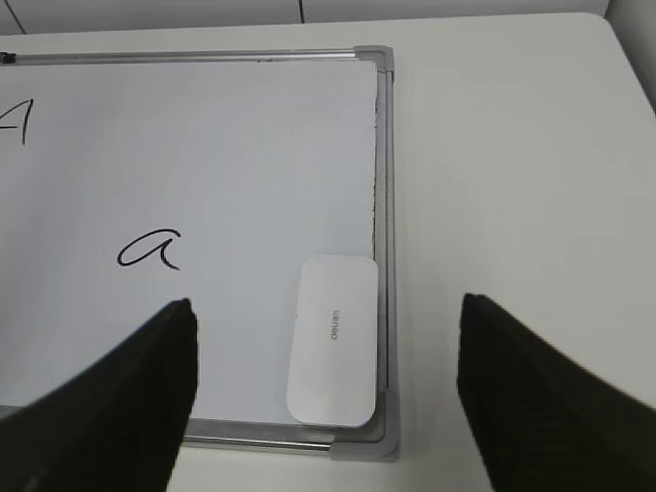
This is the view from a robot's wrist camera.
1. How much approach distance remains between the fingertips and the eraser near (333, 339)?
The eraser near (333, 339) is 18.6 cm ahead.
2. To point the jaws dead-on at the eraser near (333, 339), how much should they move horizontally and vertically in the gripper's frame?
Go 0.9 cm to the right and 14.3 cm down.
